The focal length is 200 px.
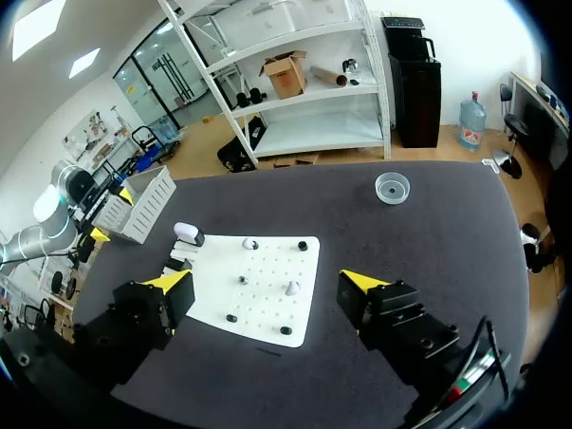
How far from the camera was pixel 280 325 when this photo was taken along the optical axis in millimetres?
231

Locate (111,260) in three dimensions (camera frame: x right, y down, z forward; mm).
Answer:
(-550, 158, 447)

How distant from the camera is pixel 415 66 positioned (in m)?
0.802

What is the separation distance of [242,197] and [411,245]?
0.329m

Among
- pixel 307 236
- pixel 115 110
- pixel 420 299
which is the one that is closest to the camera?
pixel 420 299

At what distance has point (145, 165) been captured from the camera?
2.945 metres

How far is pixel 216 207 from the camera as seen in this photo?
16.71 inches

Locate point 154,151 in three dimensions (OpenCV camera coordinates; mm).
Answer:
(-2386, -1133, 2948)

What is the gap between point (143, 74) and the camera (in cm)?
246.8

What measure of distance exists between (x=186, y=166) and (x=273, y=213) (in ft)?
8.329

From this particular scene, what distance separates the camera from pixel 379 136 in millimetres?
1295

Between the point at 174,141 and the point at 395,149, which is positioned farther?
the point at 174,141

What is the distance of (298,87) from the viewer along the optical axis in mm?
1082

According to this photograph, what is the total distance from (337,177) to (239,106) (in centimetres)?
134.2

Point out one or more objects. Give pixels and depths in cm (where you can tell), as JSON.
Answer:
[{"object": "small clear dish", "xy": [393, 186]}, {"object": "board", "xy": [266, 301], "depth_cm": 25.8}]

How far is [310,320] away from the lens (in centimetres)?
23.0

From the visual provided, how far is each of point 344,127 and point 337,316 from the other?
157.3cm

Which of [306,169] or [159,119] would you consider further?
[159,119]
